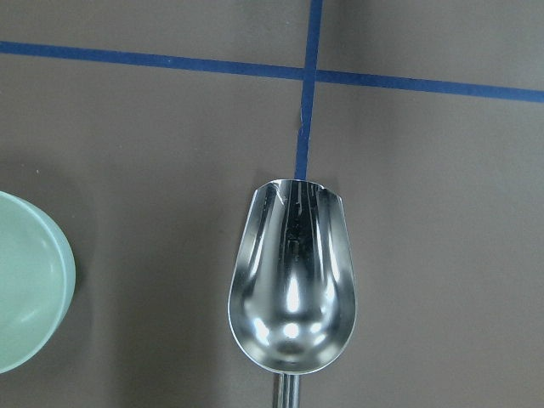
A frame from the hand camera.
Has the empty metal scoop at (x=293, y=289) got more than 580 millimetres of space between it and the camera? Yes or no?
Answer:
no
How far into the scene is the surface at (x=437, y=15), counting from the camera? Measure in millimeters.
Answer:
334 millimetres
Give me the depth of the surface at (x=490, y=354). Measure in millimeters.
Answer:
338 millimetres
How much distance lies between the surface at (x=437, y=15) and the empty metal scoop at (x=293, y=289), point to point? Measure in millimeters.
Answer:
260 millimetres
Say how far the surface at (x=286, y=39) is from the surface at (x=308, y=157). Measure in millimeters.
Answer:
101 millimetres
